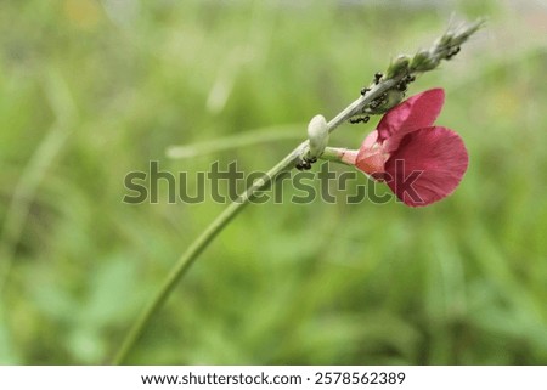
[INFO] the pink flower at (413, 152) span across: 1.7 cm
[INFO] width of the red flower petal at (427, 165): 1.4 cm
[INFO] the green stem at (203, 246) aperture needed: 0.2 cm
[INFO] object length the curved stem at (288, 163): 8.0 cm
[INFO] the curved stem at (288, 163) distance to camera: 19.2 cm
